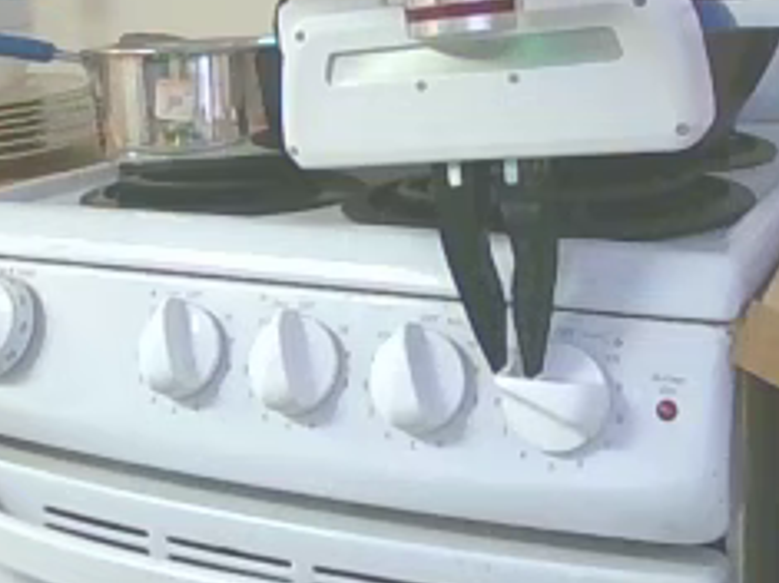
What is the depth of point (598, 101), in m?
0.550
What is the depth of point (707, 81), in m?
0.547
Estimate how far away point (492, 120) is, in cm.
57.4
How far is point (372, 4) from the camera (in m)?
0.598
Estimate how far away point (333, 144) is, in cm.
61.5
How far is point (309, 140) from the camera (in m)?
0.621
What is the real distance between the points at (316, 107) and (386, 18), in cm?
5.7
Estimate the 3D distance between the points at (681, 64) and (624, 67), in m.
0.024
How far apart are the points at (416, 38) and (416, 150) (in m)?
0.051
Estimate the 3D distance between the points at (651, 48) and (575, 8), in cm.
3.6
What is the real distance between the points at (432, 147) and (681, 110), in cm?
11.4
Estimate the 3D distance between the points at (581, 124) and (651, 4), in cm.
6.0
